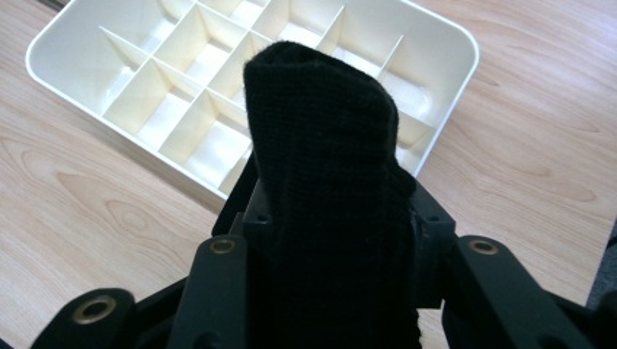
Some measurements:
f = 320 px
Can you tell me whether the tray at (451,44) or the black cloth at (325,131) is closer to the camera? the black cloth
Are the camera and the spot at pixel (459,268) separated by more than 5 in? no
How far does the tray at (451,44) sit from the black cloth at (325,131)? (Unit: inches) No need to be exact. 9 in
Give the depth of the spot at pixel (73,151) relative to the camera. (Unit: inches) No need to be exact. 12 in
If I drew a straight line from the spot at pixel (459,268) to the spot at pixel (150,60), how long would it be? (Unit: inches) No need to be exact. 11 in
